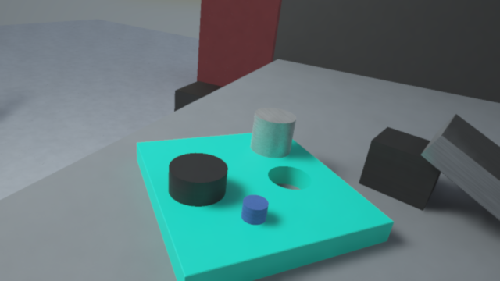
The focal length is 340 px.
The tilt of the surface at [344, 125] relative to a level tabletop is 0 degrees.
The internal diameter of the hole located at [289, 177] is 1.5 in.
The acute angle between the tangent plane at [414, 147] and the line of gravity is 90 degrees.
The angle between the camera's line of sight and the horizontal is 25 degrees.
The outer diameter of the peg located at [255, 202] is 0.7 in.
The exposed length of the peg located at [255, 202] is 0.5 in.
